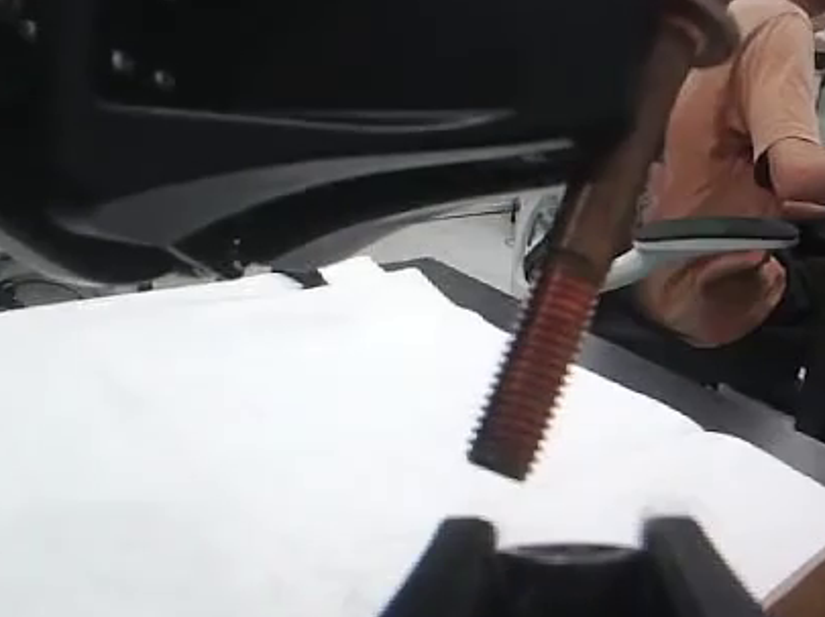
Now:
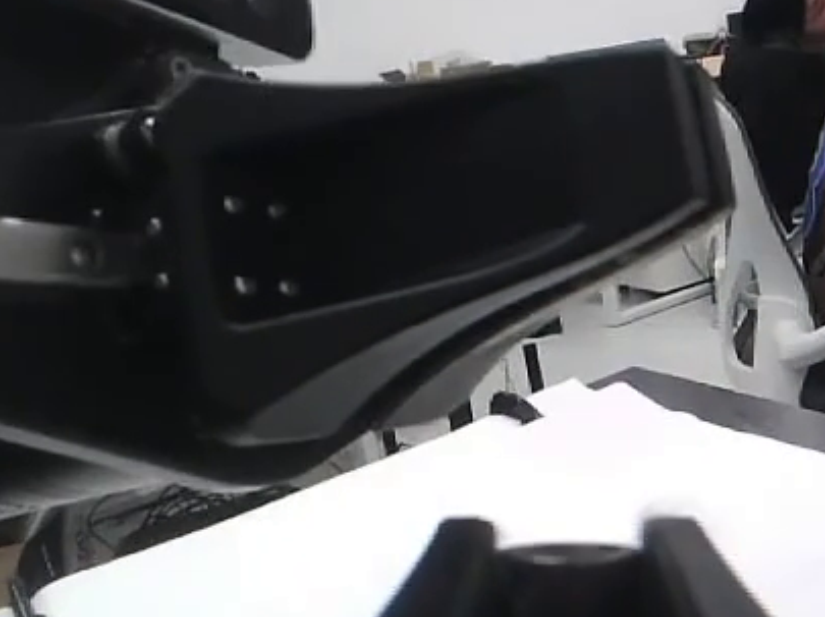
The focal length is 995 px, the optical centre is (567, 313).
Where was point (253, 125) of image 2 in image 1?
moved
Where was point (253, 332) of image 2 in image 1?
moved
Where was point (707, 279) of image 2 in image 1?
[512, 198]
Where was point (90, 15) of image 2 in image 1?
out of view
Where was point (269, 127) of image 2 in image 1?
moved
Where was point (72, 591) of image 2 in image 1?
out of view
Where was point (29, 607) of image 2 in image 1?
out of view
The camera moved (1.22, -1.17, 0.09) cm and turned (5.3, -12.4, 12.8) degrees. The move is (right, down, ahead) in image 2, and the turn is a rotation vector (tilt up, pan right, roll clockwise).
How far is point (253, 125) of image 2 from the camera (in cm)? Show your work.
In image 1: it moved, so can't triangulate
Estimated depth: about 13.9 cm
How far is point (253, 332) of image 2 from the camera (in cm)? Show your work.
In image 1: it moved, so can't triangulate
Estimated depth: about 13.6 cm
